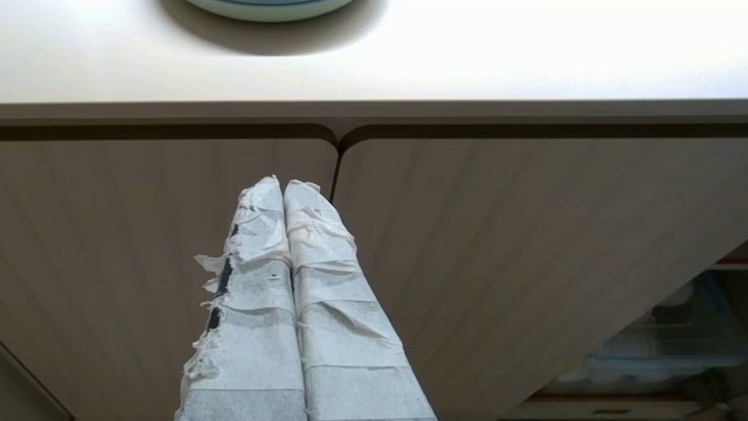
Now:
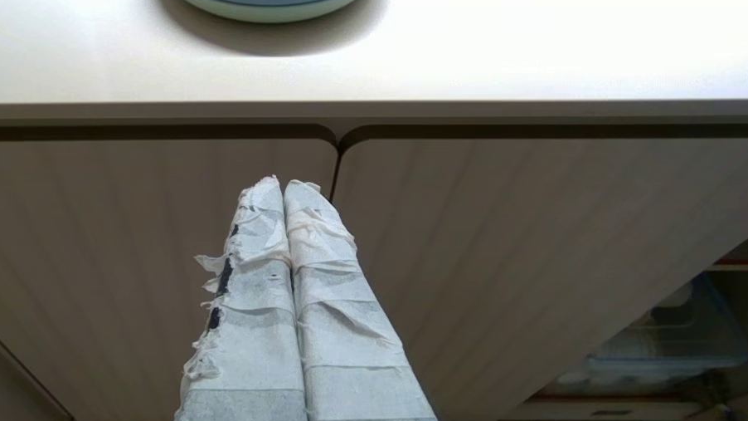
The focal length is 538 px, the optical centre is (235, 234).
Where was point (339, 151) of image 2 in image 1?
[339, 151]
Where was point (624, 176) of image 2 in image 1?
[626, 176]
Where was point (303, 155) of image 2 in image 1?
[304, 155]
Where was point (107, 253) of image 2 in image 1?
[107, 253]
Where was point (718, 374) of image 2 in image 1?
[719, 373]
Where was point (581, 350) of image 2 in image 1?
[582, 350]
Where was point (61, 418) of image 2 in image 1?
[61, 418]
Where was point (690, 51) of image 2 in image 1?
[693, 50]
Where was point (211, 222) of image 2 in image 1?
[211, 221]
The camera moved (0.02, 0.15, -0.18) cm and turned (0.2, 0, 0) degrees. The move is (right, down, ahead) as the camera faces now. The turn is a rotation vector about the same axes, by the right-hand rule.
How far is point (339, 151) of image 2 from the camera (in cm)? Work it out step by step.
Match in image 1: (339, 151)
Lens distortion: small
Corrected for the turn = (339, 151) rotated by (-0.2, 0, 0) degrees = (339, 153)
Disparity in y = 153 - 151 = 2 px, too small to triangulate
Depth ≈ 41.9 cm
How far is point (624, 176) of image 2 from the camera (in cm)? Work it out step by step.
Match in image 1: (626, 176)
Lens distortion: too large to triangulate
Depth ≈ 43.0 cm
